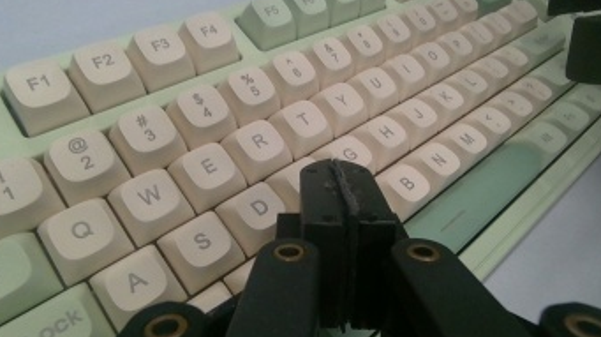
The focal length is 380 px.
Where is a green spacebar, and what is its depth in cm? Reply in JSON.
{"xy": [459, 212], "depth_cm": 12.7}
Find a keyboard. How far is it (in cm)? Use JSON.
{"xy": [115, 156], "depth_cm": 10.6}
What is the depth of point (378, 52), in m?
0.155
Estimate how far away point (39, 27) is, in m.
0.171
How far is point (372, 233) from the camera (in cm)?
7.7
